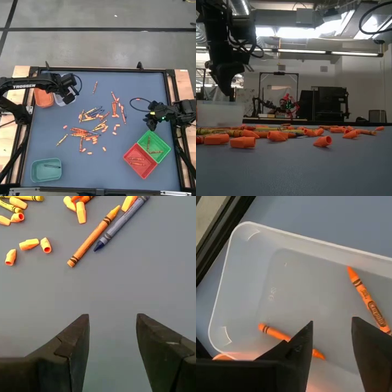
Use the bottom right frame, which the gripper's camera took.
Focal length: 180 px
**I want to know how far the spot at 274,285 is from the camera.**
~9.0 inches

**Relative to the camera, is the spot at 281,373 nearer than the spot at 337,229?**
yes

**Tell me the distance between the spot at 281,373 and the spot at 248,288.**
~7.1 inches

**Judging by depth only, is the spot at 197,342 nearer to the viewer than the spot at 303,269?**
no

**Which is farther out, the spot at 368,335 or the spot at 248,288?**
the spot at 248,288

